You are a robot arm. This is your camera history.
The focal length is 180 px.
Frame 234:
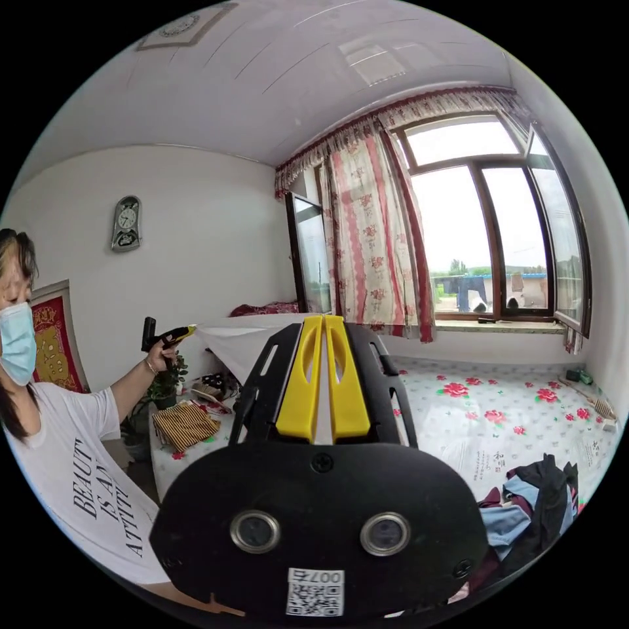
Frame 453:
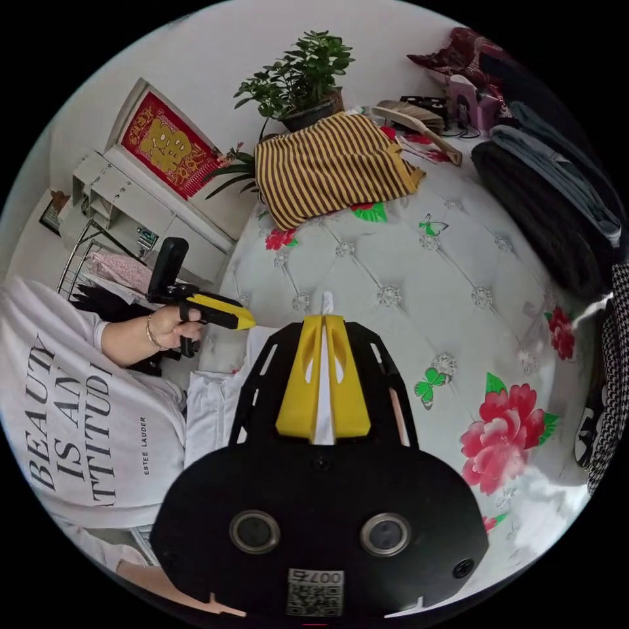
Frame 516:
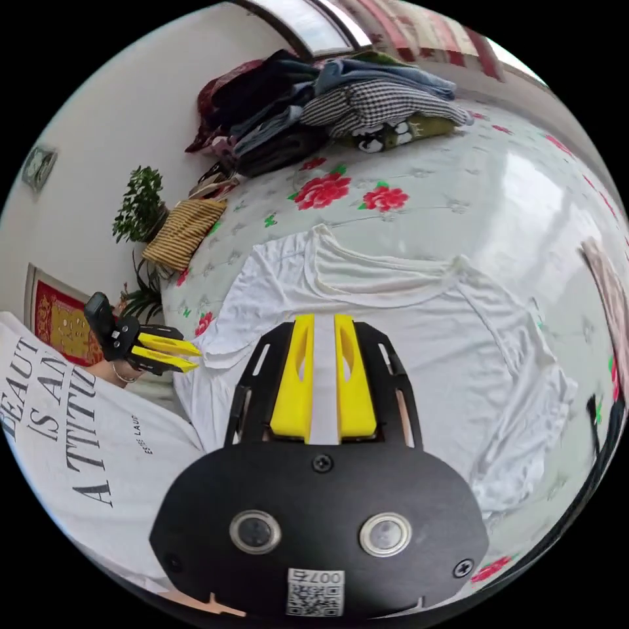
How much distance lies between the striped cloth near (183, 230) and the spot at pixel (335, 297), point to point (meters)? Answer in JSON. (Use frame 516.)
{"answer_m": 0.63}
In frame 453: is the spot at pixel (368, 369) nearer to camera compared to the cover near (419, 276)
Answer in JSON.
{"answer": true}
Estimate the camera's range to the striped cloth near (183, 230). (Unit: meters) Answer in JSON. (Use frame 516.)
{"answer_m": 0.51}
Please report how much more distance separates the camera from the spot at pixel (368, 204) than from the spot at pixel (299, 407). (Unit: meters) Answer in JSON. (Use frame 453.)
{"answer_m": 0.24}
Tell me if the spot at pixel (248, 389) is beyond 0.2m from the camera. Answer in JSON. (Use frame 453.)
{"answer": false}
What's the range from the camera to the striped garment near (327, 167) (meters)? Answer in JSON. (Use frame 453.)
{"answer_m": 0.28}
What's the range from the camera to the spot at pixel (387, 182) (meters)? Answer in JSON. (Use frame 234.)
{"answer_m": 1.24}
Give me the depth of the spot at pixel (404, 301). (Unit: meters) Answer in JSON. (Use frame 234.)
{"answer_m": 1.43}
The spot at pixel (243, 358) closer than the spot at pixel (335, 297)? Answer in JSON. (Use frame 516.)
{"answer": false}
